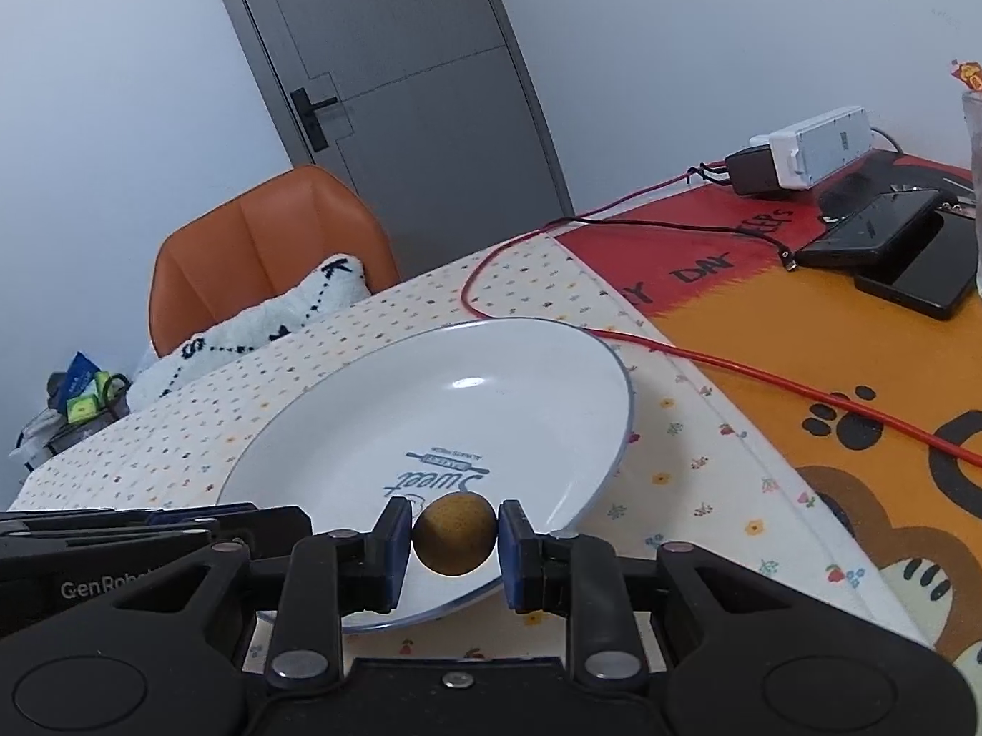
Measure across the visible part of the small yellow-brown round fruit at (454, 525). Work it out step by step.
Physical size ≈ 2.1 cm
Opposite edges: (454, 492), (454, 576)
Apparent size = 576 - 492 = 84 px
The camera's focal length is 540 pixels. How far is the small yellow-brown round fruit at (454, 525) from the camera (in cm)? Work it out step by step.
Depth = focal length × physical size / apparent size = 540 × 2.1 / 84 = 13.5 cm
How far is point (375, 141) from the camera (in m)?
1.691
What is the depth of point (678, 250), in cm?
39.8
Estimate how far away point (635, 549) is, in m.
0.188
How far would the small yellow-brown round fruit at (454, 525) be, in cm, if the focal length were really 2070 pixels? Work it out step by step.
Depth = focal length × physical size / apparent size = 2070 × 2.1 / 84 = 51.8 cm
